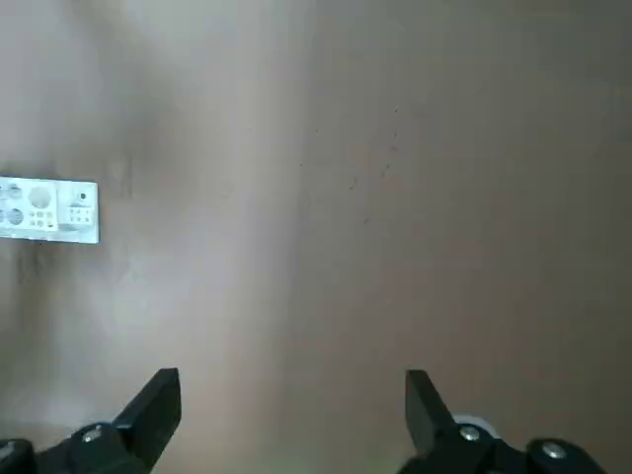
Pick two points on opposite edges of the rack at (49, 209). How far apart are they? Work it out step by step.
True size ≈ 10.0 cm
Edges: (47, 240), (51, 180)
Apparent size = √((51 - 47)² + (240 - 180)²) = 60 px
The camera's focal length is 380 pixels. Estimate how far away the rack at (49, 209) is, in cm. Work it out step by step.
Depth = focal length × true size / apparent size = 380 × 10.0 / 60 = 63.3 cm
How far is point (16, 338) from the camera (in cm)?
66.2
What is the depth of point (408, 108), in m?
0.569
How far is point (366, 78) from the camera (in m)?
0.567
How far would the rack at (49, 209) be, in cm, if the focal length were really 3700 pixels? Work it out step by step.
Depth = focal length × true size / apparent size = 3700 × 10.0 / 60 = 616.7 cm
